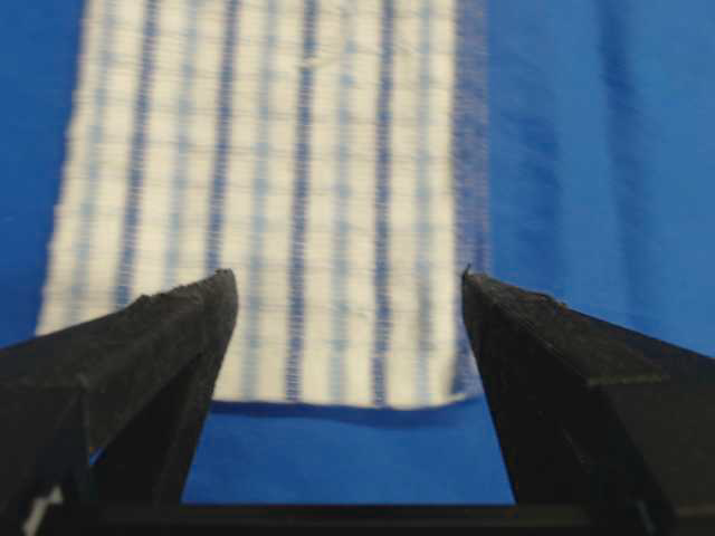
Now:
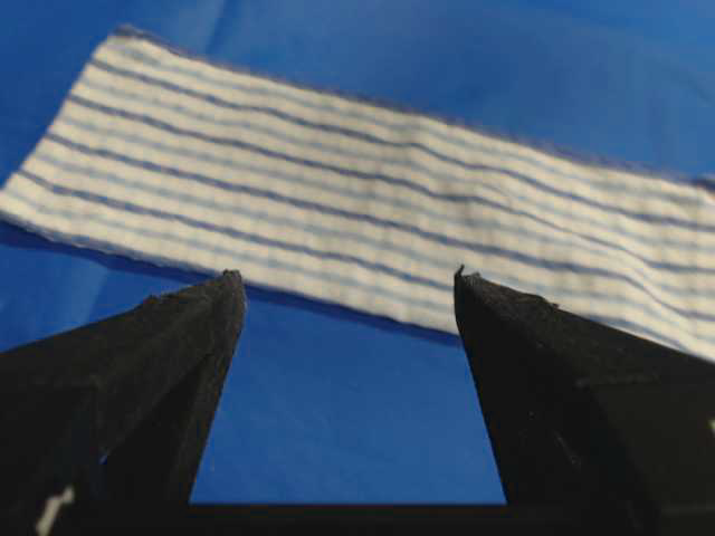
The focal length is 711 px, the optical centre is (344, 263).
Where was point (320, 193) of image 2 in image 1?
out of view
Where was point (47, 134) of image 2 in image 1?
out of view
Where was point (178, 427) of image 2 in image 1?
on the gripper
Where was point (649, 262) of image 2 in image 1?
out of view
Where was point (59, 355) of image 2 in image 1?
on the gripper
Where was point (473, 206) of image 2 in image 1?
out of view
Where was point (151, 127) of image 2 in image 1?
out of view
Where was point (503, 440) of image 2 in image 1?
on the gripper
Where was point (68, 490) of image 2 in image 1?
on the gripper
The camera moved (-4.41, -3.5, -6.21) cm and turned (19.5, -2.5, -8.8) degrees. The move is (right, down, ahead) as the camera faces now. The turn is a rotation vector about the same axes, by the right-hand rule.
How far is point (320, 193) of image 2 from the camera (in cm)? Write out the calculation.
Match in image 1: out of view, so can't triangulate
Estimated depth ≈ 35.3 cm
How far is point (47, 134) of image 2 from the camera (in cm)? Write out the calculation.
Match in image 1: out of view, so can't triangulate
Estimated depth ≈ 35.5 cm
